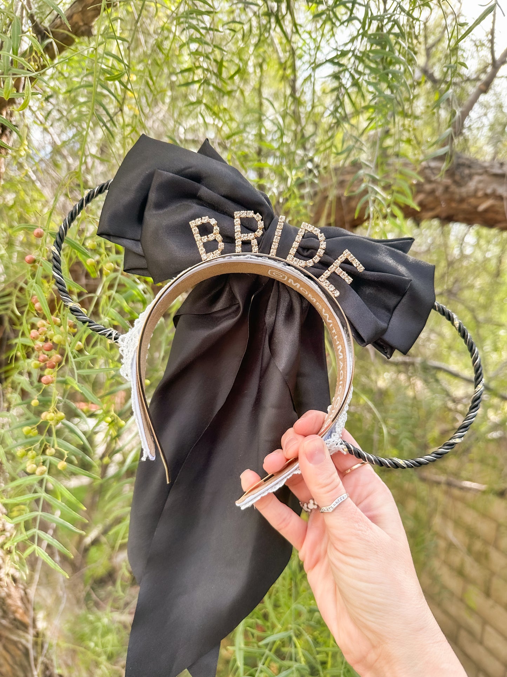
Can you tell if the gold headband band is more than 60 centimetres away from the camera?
No
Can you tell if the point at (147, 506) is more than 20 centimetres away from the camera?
Yes
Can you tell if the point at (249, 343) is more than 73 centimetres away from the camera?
No
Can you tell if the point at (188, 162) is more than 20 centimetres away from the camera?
Yes
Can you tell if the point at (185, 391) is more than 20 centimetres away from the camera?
Yes
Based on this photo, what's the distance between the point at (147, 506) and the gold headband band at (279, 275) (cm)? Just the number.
17.8
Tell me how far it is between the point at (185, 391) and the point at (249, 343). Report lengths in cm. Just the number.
5.4
